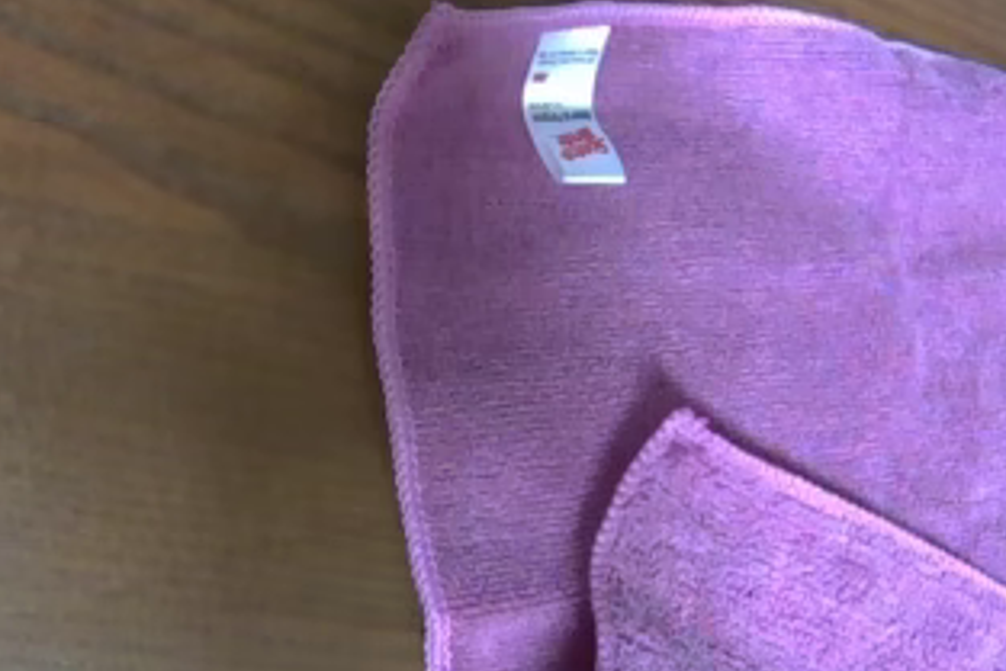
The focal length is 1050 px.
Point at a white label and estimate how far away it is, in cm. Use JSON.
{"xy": [576, 146], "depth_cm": 23.8}
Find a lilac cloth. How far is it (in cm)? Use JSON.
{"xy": [940, 650], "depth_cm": 26.6}
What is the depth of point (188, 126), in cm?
21.1
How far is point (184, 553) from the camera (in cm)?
20.4
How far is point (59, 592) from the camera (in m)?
0.20
